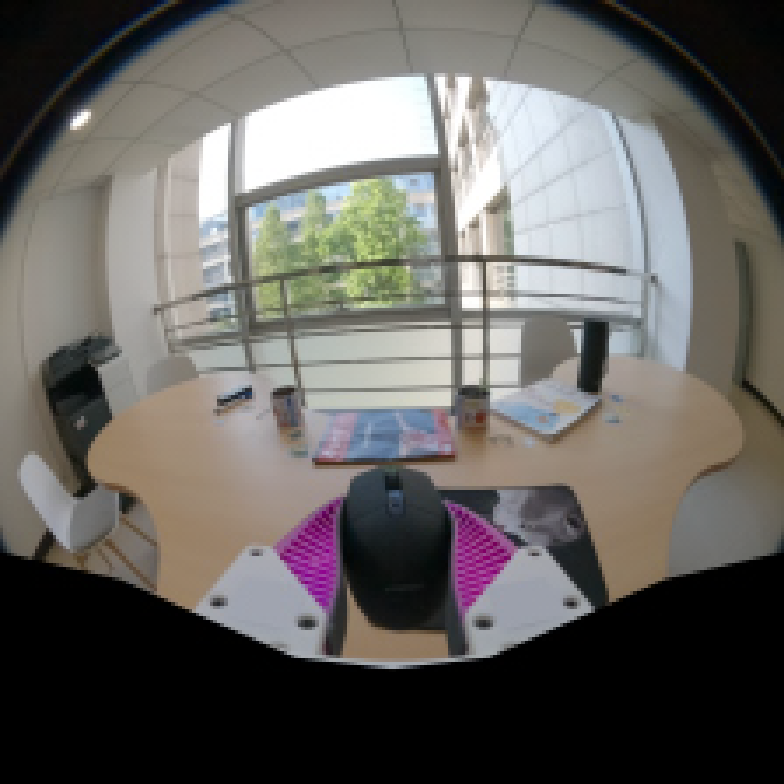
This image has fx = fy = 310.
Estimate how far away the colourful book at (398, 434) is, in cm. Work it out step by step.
Actual size ≈ 27.3 cm
Endpoints: (322, 438), (448, 433)
Size in pixels = sqrt((448 - 322)^2 + (438 - 433)^2) = 126 px
Distance = focal length * actual size / size in pixels = 310 * 27.3 / 126 = 67.2 cm
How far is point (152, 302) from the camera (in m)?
1.960
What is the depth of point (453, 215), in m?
1.664
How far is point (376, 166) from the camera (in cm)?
160.6
